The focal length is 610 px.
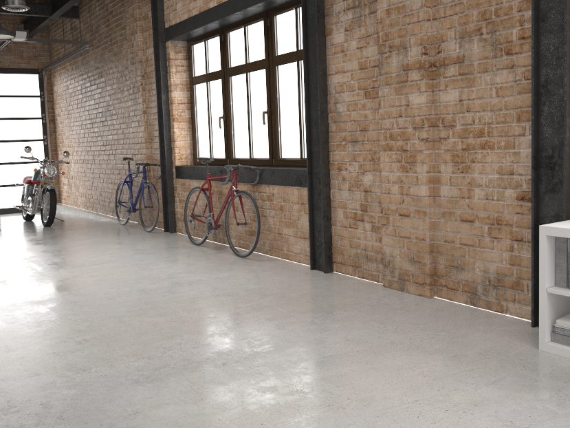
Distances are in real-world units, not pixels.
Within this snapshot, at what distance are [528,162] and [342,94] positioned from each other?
184cm

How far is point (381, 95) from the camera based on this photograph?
469cm

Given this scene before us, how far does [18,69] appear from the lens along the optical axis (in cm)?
1280

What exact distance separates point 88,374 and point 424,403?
173 cm

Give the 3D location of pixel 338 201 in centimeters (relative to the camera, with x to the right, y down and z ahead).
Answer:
(47, -11, 533)

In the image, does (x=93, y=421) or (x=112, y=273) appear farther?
(x=112, y=273)

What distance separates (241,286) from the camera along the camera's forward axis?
5069mm

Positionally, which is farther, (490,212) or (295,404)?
(490,212)

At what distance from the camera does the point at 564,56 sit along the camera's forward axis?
11.2 feet

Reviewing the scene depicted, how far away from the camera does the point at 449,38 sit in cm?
418

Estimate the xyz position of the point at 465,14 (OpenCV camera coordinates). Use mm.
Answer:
(1194, -1326, 4055)

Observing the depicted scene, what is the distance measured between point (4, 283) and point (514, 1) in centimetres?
474

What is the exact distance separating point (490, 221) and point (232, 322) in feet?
6.01

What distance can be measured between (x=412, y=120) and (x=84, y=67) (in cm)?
833

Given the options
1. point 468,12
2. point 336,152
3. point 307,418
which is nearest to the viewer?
point 307,418

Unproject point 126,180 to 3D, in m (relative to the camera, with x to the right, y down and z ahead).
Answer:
(-2.58, -0.54, 9.79)

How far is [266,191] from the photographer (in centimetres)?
629

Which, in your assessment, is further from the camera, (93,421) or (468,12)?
(468,12)

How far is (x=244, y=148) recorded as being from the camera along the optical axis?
7.11 metres

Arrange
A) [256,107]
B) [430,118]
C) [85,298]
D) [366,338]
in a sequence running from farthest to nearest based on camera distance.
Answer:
[256,107] → [85,298] → [430,118] → [366,338]

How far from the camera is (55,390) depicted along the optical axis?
3019 millimetres

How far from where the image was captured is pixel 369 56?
15.9 feet

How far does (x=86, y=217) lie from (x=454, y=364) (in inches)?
354
